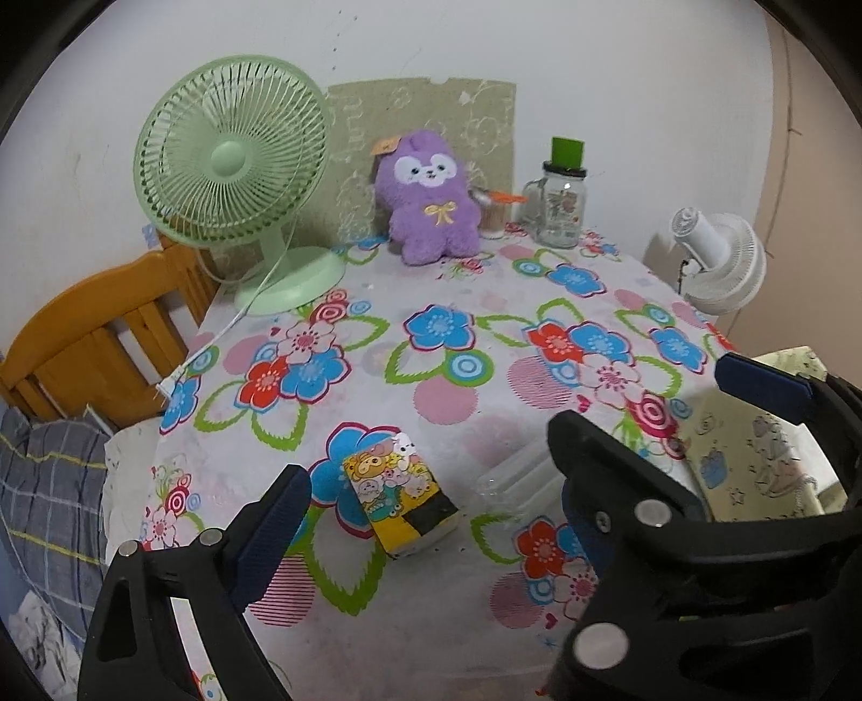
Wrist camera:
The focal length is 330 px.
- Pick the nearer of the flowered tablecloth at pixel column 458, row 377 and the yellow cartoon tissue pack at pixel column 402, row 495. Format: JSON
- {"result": "yellow cartoon tissue pack"}
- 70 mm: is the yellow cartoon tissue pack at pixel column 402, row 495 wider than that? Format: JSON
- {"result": false}
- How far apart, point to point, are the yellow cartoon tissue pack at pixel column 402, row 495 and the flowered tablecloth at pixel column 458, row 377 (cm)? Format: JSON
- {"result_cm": 13.3}
